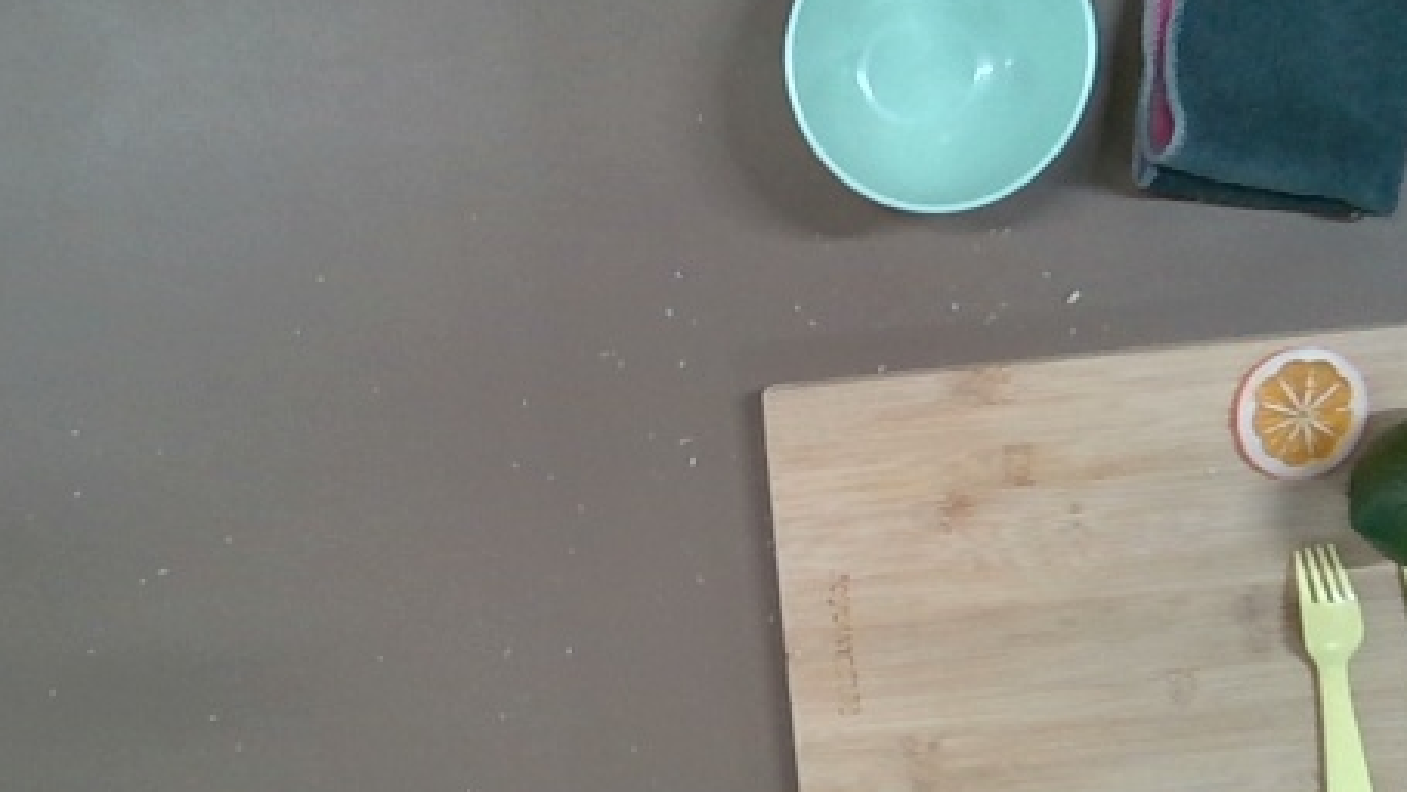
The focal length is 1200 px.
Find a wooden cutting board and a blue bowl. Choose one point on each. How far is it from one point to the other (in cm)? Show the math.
Wooden cutting board: pixel (1034, 555), depth ≈ 53.8 cm
Blue bowl: pixel (938, 44), depth ≈ 49.9 cm
Offset across the image ≈ 22.3 cm
Depth offset = 53.8 − 49.9 = 3.9 cm
Straight-line distance = √(offset across the image² + depth offset²) = √(22.3² + 3.9²) = 22.6 cm
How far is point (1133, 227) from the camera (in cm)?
52.4
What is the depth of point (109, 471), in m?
0.560
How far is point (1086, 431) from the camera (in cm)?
52.7
